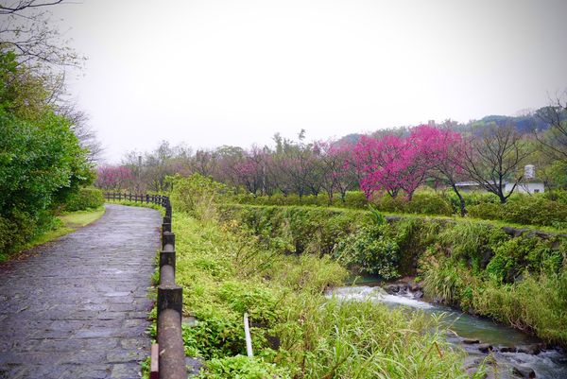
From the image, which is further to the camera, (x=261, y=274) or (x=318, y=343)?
(x=261, y=274)

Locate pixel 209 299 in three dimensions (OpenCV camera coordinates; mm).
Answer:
(-1068, 1578, 5590)

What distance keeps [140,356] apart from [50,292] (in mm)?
3198

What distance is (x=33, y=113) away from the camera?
11.6 m

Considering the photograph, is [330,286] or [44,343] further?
[330,286]

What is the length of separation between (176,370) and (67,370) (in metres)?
1.79

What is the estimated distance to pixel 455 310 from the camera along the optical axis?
430 inches

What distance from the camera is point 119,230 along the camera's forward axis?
15266 mm

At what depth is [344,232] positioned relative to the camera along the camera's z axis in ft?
64.1

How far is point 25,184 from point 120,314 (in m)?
5.88

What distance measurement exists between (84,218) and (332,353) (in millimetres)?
18515

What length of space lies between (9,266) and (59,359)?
5.71 m

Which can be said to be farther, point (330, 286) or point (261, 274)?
point (330, 286)

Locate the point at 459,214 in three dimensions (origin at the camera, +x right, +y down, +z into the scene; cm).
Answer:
(754, 105, 1661)

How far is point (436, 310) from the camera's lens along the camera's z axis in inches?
432

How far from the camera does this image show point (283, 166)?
1252 inches

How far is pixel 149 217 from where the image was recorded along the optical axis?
21047 millimetres

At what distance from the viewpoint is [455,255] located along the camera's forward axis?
13328mm

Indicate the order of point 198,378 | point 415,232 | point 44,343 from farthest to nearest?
point 415,232 → point 44,343 → point 198,378

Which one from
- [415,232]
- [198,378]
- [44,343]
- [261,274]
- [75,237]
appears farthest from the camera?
[415,232]

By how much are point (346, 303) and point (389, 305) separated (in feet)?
16.9

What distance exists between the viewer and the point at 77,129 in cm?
2909

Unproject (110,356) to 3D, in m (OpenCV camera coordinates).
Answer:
(-1.78, 1.71, 3.98)
